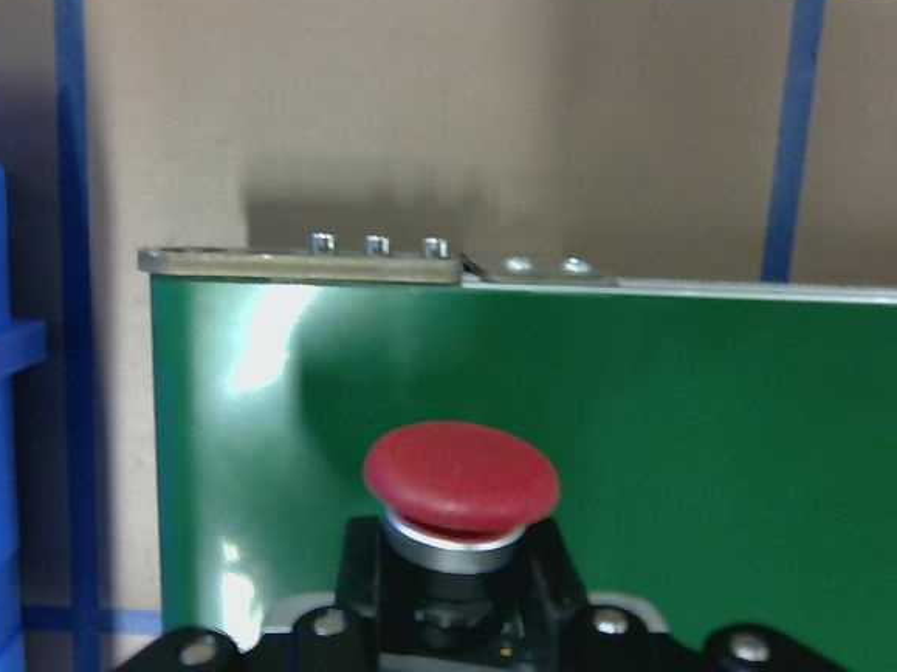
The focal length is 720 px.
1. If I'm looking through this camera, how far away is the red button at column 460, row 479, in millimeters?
Maybe 142 mm.
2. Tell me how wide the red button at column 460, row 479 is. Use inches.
That'd be about 1.5 in.
